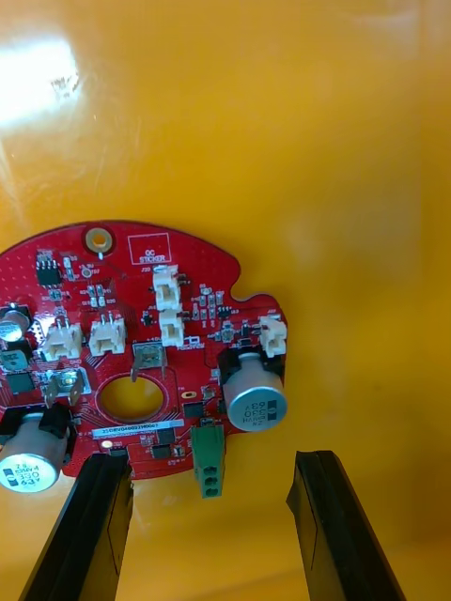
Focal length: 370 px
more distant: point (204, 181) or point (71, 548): point (204, 181)
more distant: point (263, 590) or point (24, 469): point (263, 590)
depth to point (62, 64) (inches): 3.3
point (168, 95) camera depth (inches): 3.5
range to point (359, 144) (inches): 3.9
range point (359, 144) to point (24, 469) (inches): 4.9
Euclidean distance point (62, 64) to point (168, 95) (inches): 1.0
